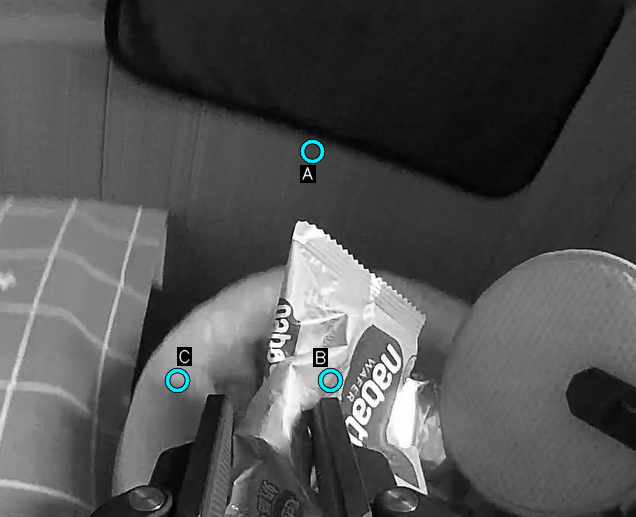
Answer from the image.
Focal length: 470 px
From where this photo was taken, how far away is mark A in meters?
0.332m.
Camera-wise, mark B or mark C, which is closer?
Mark B.
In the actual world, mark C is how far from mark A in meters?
0.207m.
